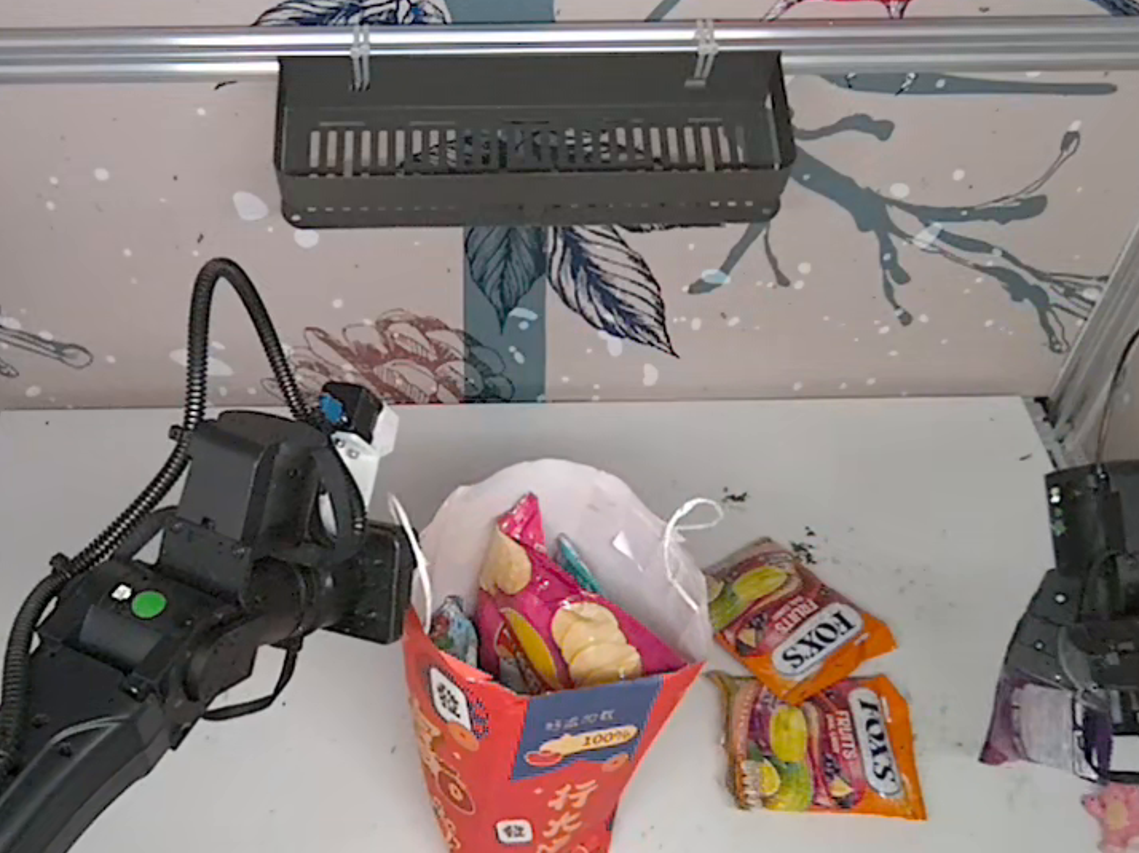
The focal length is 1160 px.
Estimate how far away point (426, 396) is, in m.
1.266
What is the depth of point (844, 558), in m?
1.116
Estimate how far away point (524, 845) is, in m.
0.832
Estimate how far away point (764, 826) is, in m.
0.934
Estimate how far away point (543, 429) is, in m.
1.271
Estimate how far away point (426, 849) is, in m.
0.915
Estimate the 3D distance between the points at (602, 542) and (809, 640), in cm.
26.0
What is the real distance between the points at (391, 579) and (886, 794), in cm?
49.7
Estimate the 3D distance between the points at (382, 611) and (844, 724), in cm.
47.6
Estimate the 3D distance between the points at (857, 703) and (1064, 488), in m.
0.391
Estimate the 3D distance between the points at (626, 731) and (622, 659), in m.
0.050
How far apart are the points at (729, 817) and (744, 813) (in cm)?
1.3
